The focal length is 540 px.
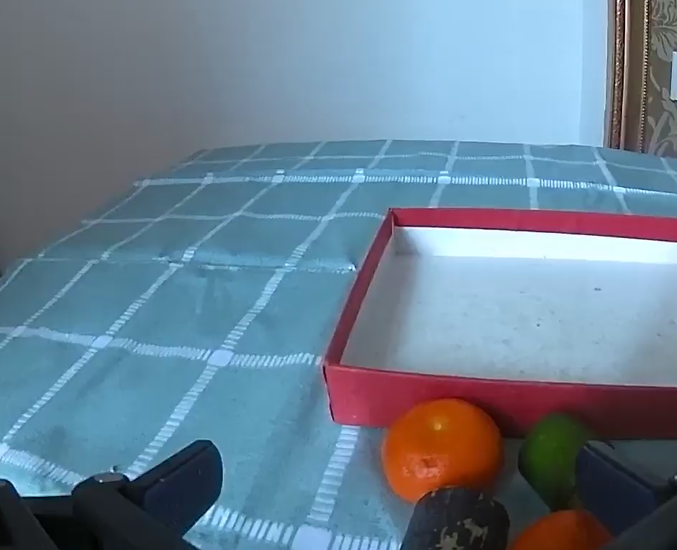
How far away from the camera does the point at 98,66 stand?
838 mm

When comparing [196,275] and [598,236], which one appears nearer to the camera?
[598,236]

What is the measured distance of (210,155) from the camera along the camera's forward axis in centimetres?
72.7

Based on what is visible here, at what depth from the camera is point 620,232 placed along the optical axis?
13.22 inches

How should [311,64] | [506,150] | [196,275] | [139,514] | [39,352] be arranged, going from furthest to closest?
[311,64]
[506,150]
[196,275]
[39,352]
[139,514]

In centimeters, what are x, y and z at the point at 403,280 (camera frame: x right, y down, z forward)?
(4.1, 0.3, 34.2)

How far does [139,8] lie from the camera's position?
2.620 feet

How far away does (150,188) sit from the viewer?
0.614 metres

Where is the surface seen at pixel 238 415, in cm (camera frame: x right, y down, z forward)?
(-4.8, 6.5, 24.5)

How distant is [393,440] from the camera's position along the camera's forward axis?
7.23 inches

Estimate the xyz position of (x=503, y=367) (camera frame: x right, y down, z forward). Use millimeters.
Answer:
(81, 46, 254)

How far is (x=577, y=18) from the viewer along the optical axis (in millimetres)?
787

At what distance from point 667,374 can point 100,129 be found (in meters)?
0.949

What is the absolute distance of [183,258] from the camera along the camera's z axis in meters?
0.412

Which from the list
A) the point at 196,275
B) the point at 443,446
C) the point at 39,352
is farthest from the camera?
the point at 196,275

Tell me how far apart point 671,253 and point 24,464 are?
42.1cm

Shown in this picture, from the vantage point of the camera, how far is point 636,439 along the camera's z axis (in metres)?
0.196

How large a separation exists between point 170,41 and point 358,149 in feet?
1.412

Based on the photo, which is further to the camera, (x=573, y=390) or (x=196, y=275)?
(x=196, y=275)

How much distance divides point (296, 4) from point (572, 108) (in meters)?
0.509

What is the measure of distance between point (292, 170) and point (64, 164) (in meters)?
0.577

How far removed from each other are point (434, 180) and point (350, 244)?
170 millimetres

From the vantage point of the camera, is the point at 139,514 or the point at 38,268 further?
the point at 38,268
